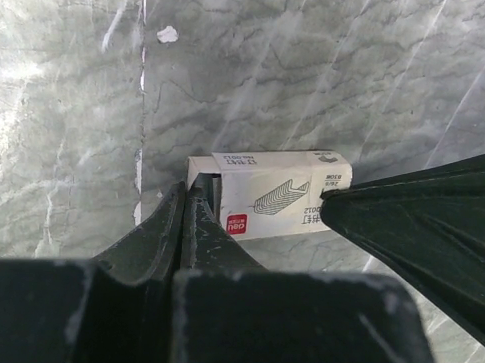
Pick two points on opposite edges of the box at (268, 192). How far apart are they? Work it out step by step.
Real span ~ 3.4 cm
Edge pixels: (268, 152), (270, 236)
Apparent span = sqrt((270 - 268)**2 + (236 - 152)**2) = 84 px
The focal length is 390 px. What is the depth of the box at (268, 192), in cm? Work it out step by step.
Depth = focal length * real span / apparent span = 390 * 3.4 / 84 = 15.8 cm
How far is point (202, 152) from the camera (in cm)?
15.5
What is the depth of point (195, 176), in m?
0.143
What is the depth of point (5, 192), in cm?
13.9
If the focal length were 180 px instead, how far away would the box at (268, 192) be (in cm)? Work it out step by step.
Depth = focal length * real span / apparent span = 180 * 3.4 / 84 = 7.3 cm
